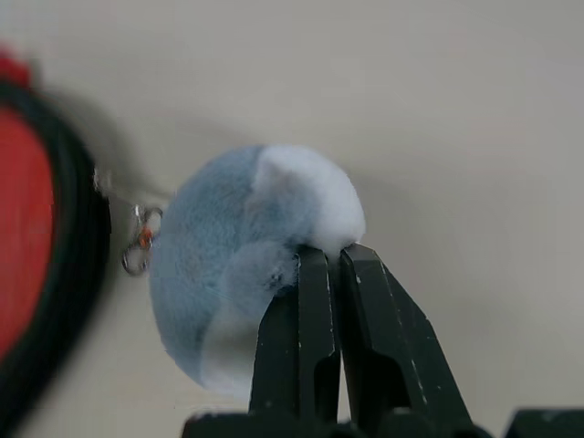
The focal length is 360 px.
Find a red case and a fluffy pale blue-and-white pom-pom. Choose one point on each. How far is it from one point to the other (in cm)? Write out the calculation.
Red case: at (27, 255), depth ≈ 15.2 cm
Fluffy pale blue-and-white pom-pom: at (246, 265), depth ≈ 8.6 cm
Difference in the image plane ≈ 10.1 cm
Depth difference = 15.2 − 8.6 = 6.6 cm
Total distance = √(difference in the image plane² + depth difference²) = √(10.1² + 6.6²) = 12.1 cm
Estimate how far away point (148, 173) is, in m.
0.171
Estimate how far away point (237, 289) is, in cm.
8.6
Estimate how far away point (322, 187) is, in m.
0.094
